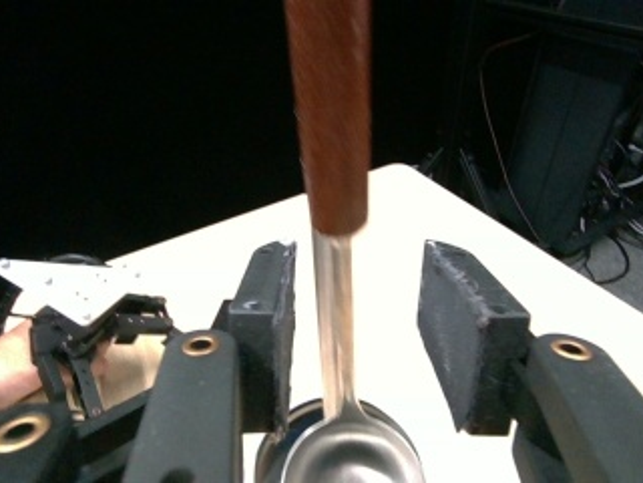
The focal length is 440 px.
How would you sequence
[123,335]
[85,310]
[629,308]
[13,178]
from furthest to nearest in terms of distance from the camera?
[13,178] > [629,308] > [123,335] > [85,310]

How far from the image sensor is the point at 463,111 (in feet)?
4.300

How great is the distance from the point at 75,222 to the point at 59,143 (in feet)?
0.631

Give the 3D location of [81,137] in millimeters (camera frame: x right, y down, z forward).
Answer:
(-510, -220, 914)

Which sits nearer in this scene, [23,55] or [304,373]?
[304,373]

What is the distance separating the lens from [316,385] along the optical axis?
403 millimetres

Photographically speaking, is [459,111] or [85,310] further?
[459,111]

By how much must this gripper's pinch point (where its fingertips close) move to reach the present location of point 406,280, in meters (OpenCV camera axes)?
(0.091, 0.039, 0.392)

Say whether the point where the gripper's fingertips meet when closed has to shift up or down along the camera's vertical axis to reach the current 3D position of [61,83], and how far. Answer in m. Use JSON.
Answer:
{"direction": "up", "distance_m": 0.317}

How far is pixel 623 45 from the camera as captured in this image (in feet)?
3.058

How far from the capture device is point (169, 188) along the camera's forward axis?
42.09 inches

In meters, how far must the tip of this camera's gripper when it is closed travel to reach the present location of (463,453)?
0.308

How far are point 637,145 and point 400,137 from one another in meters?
0.760

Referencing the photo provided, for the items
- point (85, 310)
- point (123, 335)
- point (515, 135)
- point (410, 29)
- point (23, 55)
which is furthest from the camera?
point (515, 135)

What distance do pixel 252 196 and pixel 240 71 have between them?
1.087 feet

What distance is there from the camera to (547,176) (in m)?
1.344

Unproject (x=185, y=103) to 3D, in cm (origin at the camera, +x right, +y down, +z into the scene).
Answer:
(-30.6, -31.0, 97.6)

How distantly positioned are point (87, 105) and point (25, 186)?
0.727 ft

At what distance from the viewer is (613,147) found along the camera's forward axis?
1.334 meters

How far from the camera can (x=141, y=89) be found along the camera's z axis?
91.7 cm

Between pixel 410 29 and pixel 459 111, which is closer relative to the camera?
pixel 410 29

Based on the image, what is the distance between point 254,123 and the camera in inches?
42.50

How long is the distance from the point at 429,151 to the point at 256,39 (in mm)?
700

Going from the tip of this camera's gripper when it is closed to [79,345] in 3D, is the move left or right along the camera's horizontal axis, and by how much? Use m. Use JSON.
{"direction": "left", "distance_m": 0.198}

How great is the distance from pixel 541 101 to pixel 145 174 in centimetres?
110.7

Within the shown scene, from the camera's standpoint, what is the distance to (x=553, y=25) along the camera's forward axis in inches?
40.60

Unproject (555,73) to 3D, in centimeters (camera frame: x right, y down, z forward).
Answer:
(64.3, -46.1, 120.2)
